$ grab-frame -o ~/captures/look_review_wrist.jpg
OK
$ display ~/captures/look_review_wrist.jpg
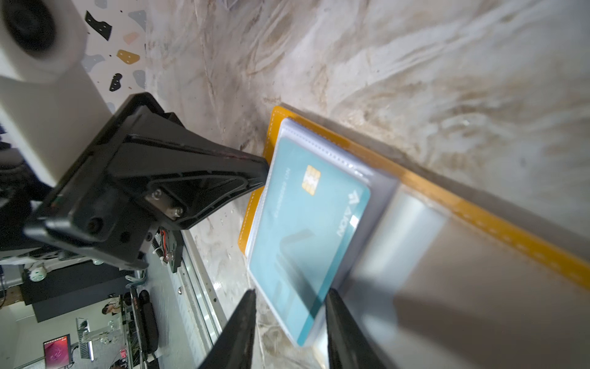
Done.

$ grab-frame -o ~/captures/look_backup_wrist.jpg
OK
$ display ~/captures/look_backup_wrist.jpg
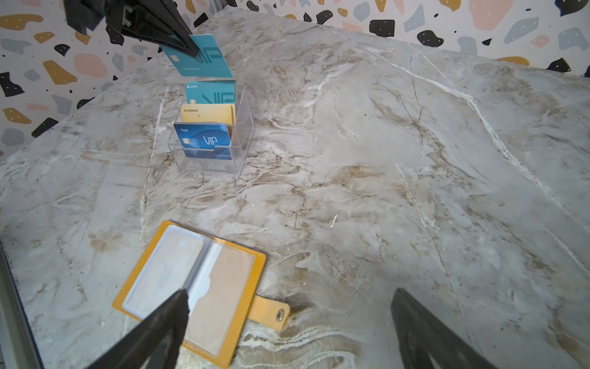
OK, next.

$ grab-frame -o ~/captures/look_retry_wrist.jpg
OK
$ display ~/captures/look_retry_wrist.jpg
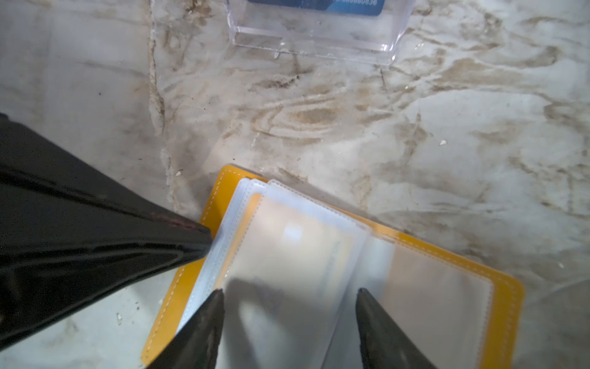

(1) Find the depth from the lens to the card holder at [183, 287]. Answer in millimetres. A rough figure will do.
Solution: Close to 109 mm.
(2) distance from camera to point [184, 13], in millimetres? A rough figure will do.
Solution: About 147 mm from the camera.
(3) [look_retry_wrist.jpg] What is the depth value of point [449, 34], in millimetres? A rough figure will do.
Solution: 126 mm.
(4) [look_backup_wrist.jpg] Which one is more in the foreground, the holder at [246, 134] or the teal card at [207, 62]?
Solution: Going with the teal card.
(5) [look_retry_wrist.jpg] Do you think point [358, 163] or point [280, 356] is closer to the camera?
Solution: Point [280, 356], it seems.
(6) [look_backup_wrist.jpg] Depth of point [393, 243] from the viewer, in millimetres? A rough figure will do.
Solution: The camera is 234 mm from point [393, 243].
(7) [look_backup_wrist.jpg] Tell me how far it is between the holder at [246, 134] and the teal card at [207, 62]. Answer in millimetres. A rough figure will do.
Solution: 104 mm
